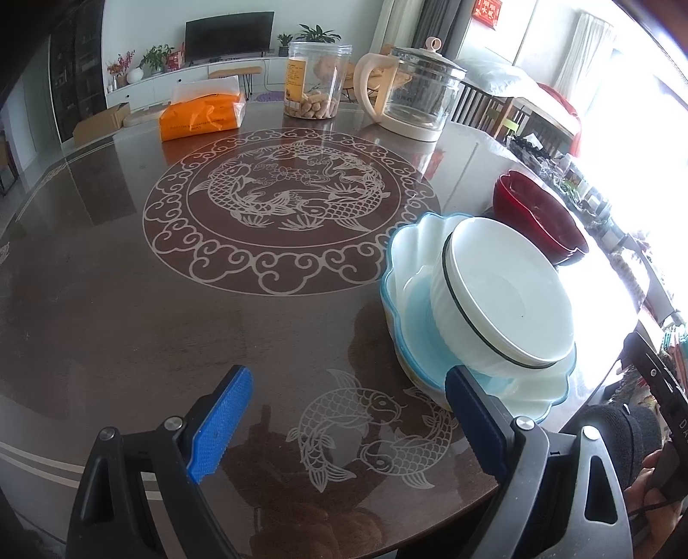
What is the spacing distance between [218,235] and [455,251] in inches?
7.77

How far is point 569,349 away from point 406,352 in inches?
4.20

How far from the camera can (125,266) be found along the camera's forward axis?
0.18m

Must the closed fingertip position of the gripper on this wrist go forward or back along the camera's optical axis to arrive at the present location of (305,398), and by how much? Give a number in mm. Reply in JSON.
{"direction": "forward", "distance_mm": 26}

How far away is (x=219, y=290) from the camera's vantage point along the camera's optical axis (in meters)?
0.19

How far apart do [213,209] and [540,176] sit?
105.0 centimetres

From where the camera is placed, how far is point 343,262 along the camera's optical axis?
0.22 m

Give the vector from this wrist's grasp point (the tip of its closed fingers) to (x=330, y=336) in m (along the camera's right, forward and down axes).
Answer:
(-0.012, 0.054, -0.006)

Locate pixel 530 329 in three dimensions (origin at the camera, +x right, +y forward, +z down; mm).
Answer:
(126, 151, 23)

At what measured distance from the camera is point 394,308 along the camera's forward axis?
14.3cm

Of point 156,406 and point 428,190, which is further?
point 428,190

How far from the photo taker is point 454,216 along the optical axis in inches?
8.19

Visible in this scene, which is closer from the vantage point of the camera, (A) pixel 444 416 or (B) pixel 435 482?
(B) pixel 435 482

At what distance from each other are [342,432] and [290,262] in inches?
5.39

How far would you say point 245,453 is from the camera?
129mm

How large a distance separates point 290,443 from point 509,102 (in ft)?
7.34

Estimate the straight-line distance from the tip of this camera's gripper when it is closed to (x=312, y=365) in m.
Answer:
0.05

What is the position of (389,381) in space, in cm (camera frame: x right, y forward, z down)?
(2.9, 17.3, 5.9)

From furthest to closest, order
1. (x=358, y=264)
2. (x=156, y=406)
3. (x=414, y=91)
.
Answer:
1. (x=414, y=91)
2. (x=358, y=264)
3. (x=156, y=406)

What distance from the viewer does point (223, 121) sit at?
0.33 m

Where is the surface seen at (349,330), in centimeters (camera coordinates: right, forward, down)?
(0.1, 19.0, 2.6)

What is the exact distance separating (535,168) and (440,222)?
2.975 feet

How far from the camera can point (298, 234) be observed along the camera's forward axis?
23.3cm

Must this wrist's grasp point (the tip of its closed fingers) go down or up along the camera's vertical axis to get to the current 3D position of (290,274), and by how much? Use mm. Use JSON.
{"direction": "up", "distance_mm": 51}

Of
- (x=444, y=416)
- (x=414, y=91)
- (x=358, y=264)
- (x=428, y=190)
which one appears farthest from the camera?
(x=414, y=91)

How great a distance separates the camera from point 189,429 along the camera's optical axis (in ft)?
0.21

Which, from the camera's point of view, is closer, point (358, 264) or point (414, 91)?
point (358, 264)
